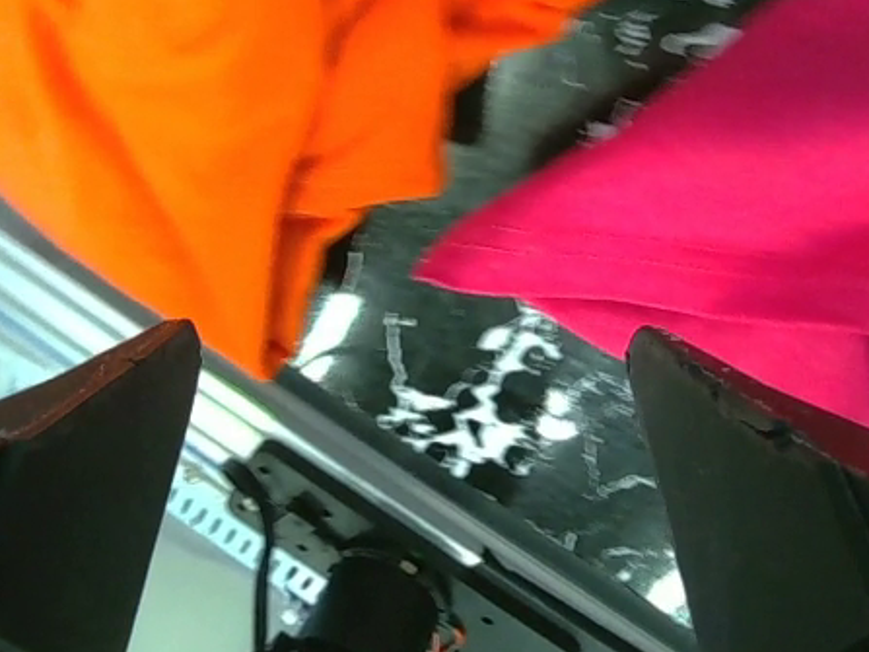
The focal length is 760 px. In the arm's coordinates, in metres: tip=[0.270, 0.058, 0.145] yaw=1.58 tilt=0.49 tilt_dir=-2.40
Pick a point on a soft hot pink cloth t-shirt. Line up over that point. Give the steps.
Soft hot pink cloth t-shirt: pixel (819, 209)
Going straight down, the gripper lands at: (551, 122)
Error right in the picture ≈ 0.081 m
Error up in the picture ≈ 0.003 m
Picture right, in the arm's axes = (cos(yaw), sin(yaw)) = (cos(1.58), sin(1.58)) = (-0.009, 1.000)
Picture up, in the arm's axes = (-sin(yaw), cos(yaw)) = (-1.000, -0.009)
Move = error right × picture right + error up × picture up = 0.081 × (-0.009, 1.000) + 0.003 × (-1.000, -0.009) = (-0.004, 0.081) m
New position = tip + move = (0.270, 0.058) + (-0.004, 0.081) = (0.266, 0.139) m
Length of the move = √((-0.004)² + 0.081²) = 0.081 m
Lined up already (within 0.02 m)? 0.081 ≥ 0.02, so no
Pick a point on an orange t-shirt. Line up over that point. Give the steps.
Orange t-shirt: pixel (197, 4)
Going straight down, the gripper lands at: (551, 122)
Error right in the picture ≈ -0.094 m
Error up in the picture ≈ 0.044 m
Picture right, in the arm's axes = (cos(yaw), sin(yaw)) = (cos(1.58), sin(1.58)) = (-0.009, 1.000)
Picture up, in the arm's axes = (-sin(yaw), cos(yaw)) = (-1.000, -0.009)
Move = error right × picture right + error up × picture up = -0.094 × (-0.009, 1.000) + 0.044 × (-1.000, -0.009) = (-0.043, -0.094) m
New position = tip + move = (0.270, 0.058) + (-0.043, -0.094) = (0.227, -0.036) m
Length of the move = √((-0.043)² + (-0.094)²) = 0.103 m
Lined up already (within 0.02 m)? 0.103 ≥ 0.02, so no
